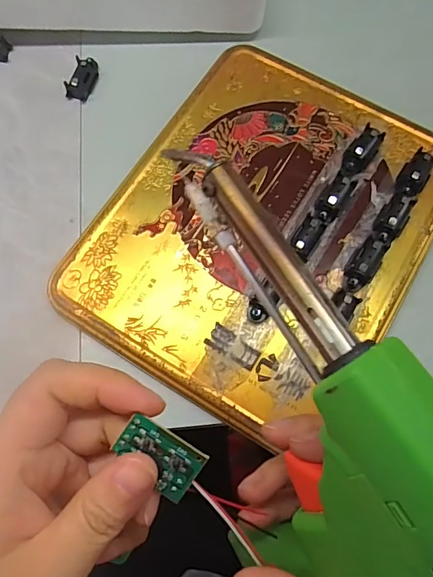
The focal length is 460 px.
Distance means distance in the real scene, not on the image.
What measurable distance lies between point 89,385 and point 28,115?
263 millimetres

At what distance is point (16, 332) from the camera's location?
28.9cm

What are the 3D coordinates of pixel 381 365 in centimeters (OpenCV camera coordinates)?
(4.8, 2.2, 13.2)

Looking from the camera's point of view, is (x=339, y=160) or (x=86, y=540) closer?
(x=86, y=540)

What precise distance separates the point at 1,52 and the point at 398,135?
30.4 centimetres

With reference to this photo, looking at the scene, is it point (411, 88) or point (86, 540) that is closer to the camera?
point (86, 540)

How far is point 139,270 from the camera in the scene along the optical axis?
0.29 meters

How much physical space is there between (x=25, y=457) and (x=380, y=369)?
11.2 centimetres

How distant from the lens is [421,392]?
12.8cm

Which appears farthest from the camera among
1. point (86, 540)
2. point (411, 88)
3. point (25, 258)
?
point (411, 88)

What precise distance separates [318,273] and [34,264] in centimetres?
18.4

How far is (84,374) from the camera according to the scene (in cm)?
15.0

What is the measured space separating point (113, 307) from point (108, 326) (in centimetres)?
1.2

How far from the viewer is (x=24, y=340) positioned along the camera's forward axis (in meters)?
0.29

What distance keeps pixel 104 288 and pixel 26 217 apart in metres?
0.08

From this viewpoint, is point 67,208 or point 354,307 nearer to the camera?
point 354,307

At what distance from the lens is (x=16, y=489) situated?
0.14 metres

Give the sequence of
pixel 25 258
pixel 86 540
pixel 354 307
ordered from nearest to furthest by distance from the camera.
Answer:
pixel 86 540 → pixel 354 307 → pixel 25 258

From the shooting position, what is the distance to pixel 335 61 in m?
0.40

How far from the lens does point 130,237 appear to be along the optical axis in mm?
293

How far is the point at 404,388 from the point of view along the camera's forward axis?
0.13 meters

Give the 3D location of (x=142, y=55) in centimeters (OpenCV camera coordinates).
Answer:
(-5.8, -18.3, 35.8)

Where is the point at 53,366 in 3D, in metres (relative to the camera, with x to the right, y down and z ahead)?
(-0.054, 0.026, 0.152)
